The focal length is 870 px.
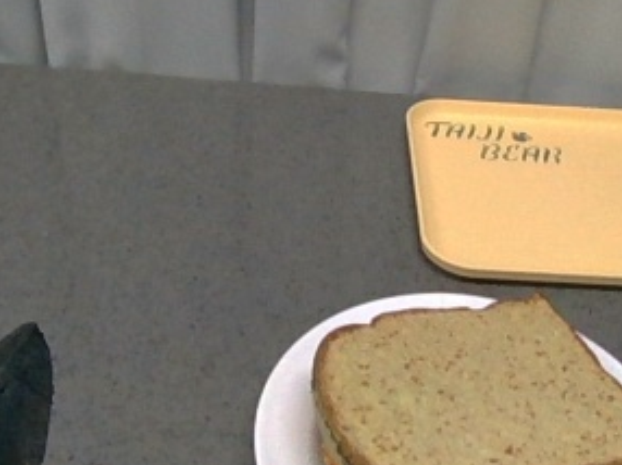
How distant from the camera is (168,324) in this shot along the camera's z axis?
506mm

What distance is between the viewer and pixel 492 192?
0.639m

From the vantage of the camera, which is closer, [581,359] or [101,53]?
[581,359]

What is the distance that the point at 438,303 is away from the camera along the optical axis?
0.486 metres

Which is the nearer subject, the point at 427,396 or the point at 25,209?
the point at 427,396

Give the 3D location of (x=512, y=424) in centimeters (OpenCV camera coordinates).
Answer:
(8.5, 8.1, 36.8)

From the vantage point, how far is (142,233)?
0.578 m

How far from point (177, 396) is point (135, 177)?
224 mm

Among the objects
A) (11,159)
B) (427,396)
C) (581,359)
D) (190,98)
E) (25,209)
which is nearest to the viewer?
(427,396)

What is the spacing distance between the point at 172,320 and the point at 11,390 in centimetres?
42.6

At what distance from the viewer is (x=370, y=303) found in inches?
20.96

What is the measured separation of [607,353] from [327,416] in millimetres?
179

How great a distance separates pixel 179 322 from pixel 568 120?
39.7 cm

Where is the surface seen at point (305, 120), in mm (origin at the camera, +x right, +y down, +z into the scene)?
(-4, -93, 718)

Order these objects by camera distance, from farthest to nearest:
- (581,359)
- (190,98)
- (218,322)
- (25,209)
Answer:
(190,98) > (25,209) > (218,322) > (581,359)

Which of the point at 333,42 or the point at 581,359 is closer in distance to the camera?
the point at 581,359

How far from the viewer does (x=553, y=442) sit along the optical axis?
363 millimetres

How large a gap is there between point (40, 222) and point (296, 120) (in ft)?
0.763

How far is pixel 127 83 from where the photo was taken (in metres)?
0.759

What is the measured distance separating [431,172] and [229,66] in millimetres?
225

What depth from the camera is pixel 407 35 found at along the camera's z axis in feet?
2.420

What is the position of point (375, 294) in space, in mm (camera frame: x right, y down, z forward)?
(40, 38, 538)

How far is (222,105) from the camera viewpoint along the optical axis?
0.732 m
